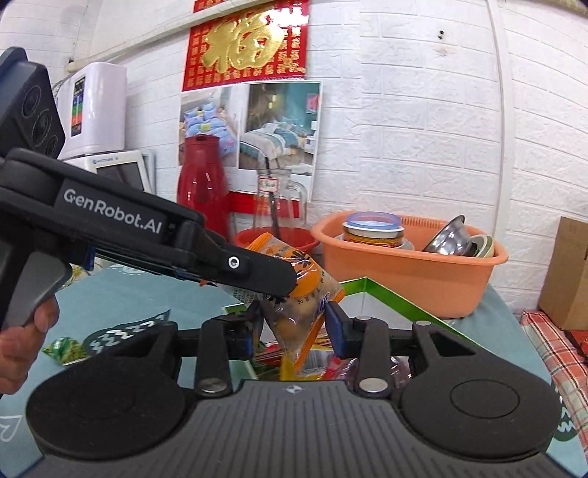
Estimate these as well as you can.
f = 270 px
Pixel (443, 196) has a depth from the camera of 54.4 cm.
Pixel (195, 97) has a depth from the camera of 63.5 cm.
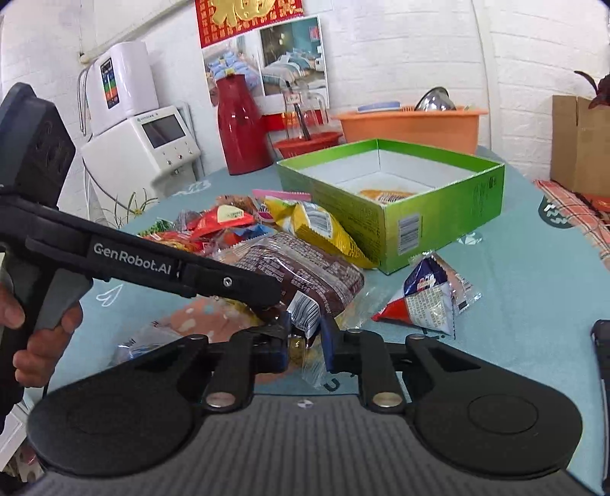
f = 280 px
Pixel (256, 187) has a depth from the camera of 59.7 cm.
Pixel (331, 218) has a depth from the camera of 25.4 cm.
